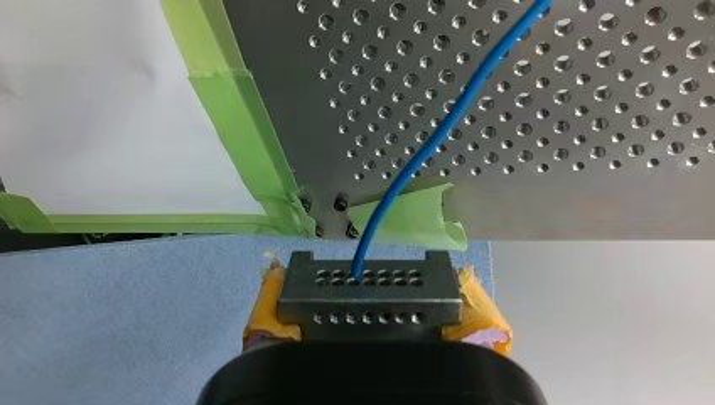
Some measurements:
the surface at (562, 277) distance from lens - 16.1 inches
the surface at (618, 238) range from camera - 13.8 inches
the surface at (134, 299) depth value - 20.1 inches
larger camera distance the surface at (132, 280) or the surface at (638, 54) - the surface at (132, 280)
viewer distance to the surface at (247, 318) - 19.7 inches
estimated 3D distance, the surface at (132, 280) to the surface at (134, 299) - 1.0 inches
